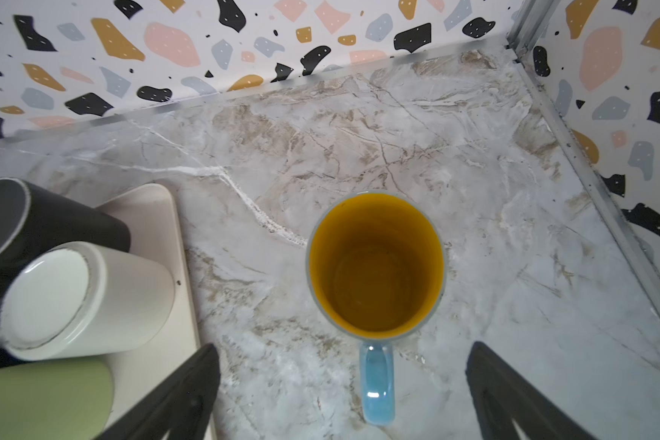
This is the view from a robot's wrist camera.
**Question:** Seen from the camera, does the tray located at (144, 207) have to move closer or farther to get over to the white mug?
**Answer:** Closer

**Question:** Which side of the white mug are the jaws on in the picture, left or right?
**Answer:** Right

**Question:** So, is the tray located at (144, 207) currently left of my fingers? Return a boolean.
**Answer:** True

